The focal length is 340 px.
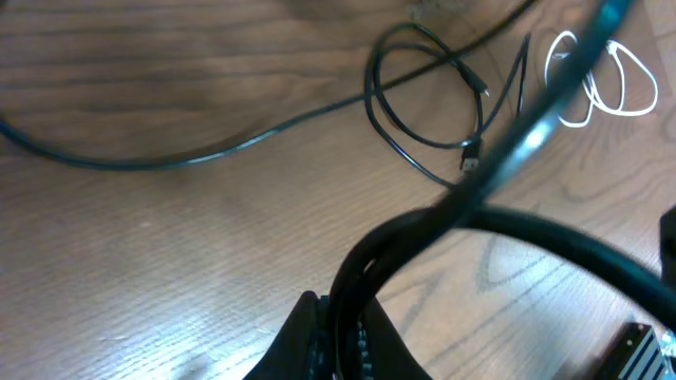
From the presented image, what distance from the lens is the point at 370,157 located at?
10.77 inches

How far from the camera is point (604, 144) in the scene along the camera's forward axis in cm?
45.9

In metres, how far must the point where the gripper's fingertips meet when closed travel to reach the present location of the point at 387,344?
0.03

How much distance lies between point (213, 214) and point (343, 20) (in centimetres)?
18.5

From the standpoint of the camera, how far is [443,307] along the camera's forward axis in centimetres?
29.1

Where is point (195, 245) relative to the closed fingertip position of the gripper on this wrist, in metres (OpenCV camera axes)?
(-0.086, -0.001, 0.110)

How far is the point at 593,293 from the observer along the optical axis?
1.325 feet

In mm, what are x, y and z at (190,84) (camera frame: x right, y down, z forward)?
(-94, -66, 214)

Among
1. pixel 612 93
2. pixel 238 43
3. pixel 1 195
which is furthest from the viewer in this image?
pixel 612 93

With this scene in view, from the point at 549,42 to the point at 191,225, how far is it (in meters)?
0.46

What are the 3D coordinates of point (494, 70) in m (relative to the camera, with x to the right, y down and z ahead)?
(0.164, -0.128, 0.364)

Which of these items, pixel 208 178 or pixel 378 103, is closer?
pixel 208 178

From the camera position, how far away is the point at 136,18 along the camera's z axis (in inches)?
8.01

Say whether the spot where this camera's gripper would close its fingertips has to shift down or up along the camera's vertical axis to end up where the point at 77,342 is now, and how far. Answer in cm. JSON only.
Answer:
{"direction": "down", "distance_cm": 4.4}

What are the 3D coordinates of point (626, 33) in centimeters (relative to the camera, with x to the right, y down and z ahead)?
(45.1, -24.8, 53.5)

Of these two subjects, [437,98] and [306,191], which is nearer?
[306,191]

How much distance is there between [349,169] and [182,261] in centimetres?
13.1

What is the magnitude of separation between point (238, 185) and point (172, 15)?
0.11m

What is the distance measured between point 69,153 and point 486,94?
347mm

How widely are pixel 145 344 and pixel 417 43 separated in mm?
310

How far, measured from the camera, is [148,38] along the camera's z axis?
0.20m

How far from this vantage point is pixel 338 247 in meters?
0.25

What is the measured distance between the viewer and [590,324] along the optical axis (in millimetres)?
394

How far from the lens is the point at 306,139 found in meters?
0.25

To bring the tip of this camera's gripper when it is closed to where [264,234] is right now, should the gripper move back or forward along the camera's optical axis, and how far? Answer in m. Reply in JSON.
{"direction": "forward", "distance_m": 0.130}

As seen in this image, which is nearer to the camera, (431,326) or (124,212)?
(124,212)

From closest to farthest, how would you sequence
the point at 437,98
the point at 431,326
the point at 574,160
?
the point at 431,326 < the point at 437,98 < the point at 574,160
